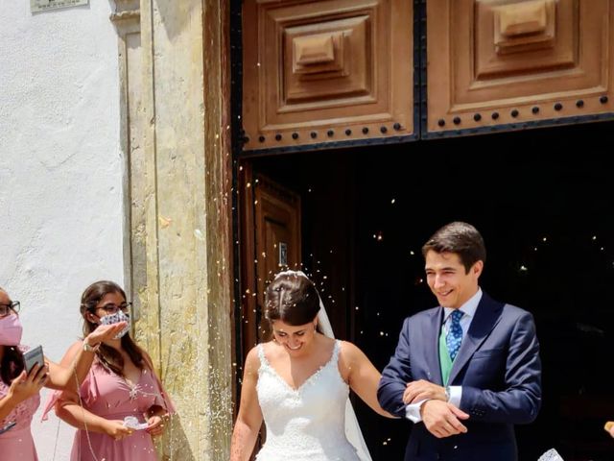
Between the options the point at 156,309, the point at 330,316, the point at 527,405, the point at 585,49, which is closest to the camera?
the point at 527,405

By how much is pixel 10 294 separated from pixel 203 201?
5.36ft

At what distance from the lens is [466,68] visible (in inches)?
150

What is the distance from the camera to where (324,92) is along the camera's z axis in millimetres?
4102

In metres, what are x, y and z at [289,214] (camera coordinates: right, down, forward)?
(-0.12, -0.11, 4.92)

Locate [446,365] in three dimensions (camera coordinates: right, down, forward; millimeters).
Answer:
(531, 513, 2668)

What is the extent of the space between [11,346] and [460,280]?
2.29 metres

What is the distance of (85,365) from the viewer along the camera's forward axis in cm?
360

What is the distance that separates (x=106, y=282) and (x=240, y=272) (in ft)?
2.66

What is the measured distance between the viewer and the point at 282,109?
13.8ft

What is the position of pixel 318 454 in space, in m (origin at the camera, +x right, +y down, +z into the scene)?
(0.05, 0.98, 3.08)

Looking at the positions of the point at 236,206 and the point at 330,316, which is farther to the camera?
the point at 330,316

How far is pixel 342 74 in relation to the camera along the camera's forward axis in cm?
404

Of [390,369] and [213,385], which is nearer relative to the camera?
[390,369]

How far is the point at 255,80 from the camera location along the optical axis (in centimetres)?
428

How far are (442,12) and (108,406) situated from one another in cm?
278

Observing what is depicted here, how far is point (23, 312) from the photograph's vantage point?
4672mm

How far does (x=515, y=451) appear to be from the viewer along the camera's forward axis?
103 inches

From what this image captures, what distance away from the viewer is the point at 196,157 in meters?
4.17

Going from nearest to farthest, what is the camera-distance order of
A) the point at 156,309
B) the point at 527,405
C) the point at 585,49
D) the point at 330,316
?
the point at 527,405 < the point at 585,49 < the point at 156,309 < the point at 330,316

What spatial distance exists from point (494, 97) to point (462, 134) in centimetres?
25

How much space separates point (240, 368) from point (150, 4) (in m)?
2.26

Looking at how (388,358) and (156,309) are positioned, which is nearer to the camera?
(156,309)
